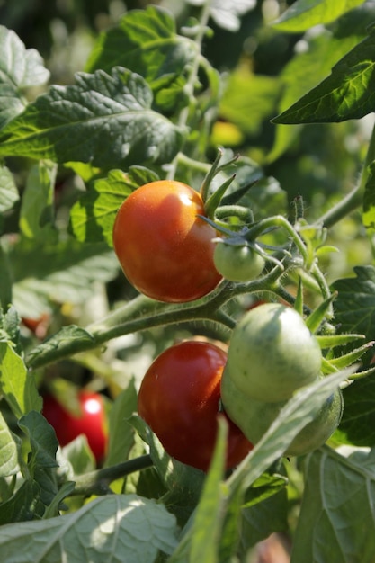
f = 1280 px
From end to end, how long is the red tomato at (189, 404) (m)? Reply in plain English.
Estimated 0.043m.
Measure the green tomato at (268, 412) for me, longest side. I need it in m. Reply in plain English.
I'd put the green tomato at (268, 412) at 0.034m.
width of the small green tomato at (237, 262) (m)? Reply in plain English.
The small green tomato at (237, 262): about 0.014m.
I'd like to know the distance between the green tomato at (268, 412) and the small green tomato at (237, 262). I need it in m. Reply in plain English.
Straight line: 0.046m.
Between the green stem at (149, 319) and the small green tomato at (237, 262), which is nearer the lens? Reply in plain English.
The small green tomato is closer.
